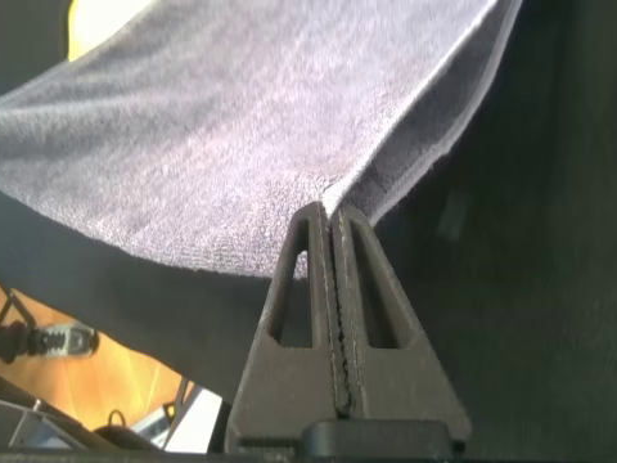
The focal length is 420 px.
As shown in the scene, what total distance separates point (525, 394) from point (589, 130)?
157 millimetres

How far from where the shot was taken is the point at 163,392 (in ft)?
4.072

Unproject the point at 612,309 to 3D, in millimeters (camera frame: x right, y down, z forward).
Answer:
(164, 42, 229)

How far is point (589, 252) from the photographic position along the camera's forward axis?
0.238 metres

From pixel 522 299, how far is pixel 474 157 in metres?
0.093

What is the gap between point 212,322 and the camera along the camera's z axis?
33.1cm

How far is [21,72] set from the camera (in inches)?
21.20

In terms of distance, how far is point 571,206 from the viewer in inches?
9.68

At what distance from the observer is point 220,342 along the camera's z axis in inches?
12.76

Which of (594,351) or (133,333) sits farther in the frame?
(133,333)

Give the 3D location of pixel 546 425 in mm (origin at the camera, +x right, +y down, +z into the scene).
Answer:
(130, 106, 231)

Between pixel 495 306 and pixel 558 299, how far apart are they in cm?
3.3

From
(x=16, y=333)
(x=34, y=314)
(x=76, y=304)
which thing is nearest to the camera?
(x=76, y=304)

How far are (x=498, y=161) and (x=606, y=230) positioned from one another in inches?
2.77

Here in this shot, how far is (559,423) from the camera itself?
0.750 ft

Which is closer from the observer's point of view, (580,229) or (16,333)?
(580,229)

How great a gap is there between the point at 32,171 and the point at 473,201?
0.987ft

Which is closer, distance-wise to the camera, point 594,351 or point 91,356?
point 594,351

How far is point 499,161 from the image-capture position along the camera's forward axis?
26.7 centimetres

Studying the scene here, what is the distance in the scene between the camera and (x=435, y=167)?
284 mm

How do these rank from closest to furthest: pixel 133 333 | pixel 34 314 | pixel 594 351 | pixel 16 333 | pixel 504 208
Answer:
pixel 594 351
pixel 504 208
pixel 133 333
pixel 16 333
pixel 34 314

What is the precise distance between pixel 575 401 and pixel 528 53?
211mm

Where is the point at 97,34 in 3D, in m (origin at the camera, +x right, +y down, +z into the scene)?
(-0.214, -0.200, 0.413)
